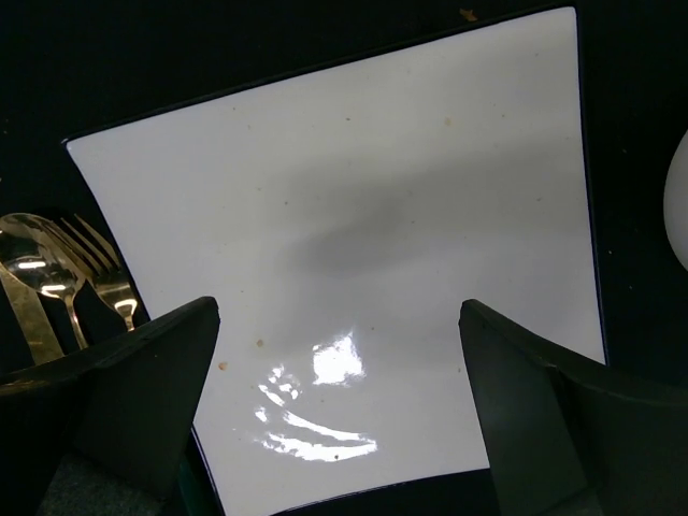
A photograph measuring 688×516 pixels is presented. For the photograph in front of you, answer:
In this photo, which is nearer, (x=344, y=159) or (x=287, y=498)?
(x=344, y=159)

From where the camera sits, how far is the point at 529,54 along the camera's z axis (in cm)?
16.9

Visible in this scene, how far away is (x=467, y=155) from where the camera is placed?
0.185 meters

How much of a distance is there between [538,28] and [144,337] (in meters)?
0.177

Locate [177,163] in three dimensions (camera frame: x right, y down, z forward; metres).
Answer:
(-0.077, -0.040, 0.184)

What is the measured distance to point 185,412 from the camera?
4.80 inches

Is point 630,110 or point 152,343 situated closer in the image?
point 152,343

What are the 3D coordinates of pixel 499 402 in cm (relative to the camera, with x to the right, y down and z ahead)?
(3.8, 3.8, 10.9)

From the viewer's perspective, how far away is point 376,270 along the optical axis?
0.665 feet

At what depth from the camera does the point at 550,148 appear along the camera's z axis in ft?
0.597

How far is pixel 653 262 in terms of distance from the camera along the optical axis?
0.663ft

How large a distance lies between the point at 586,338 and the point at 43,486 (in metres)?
0.212

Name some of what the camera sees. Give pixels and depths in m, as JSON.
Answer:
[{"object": "white square plate", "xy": [377, 195], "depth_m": 0.192}]

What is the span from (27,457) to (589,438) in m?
0.088

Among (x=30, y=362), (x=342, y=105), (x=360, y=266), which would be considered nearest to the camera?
(x=342, y=105)

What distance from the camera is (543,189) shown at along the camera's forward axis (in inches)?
7.38

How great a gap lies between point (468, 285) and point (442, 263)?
0.017 metres

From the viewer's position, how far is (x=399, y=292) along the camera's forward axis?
0.205 meters
